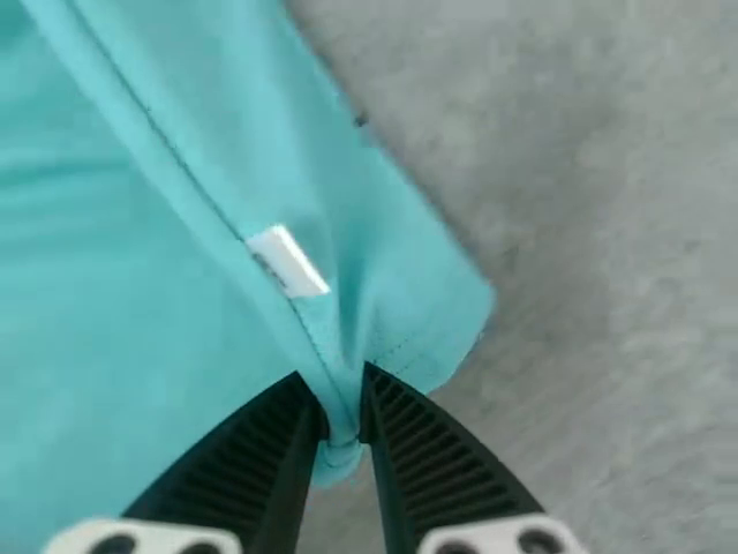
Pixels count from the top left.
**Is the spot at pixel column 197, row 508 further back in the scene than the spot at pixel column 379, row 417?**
No.

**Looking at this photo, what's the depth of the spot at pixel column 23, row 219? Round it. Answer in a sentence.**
Looking through the camera, the spot at pixel column 23, row 219 is about 15 cm away.

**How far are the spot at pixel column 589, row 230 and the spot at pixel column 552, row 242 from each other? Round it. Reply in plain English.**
Straight-line distance, the spot at pixel column 589, row 230 to the spot at pixel column 552, row 242: 2 cm.

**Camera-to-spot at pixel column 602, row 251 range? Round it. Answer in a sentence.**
Looking through the camera, the spot at pixel column 602, row 251 is about 23 cm away.

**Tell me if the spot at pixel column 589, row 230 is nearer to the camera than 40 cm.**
Yes.

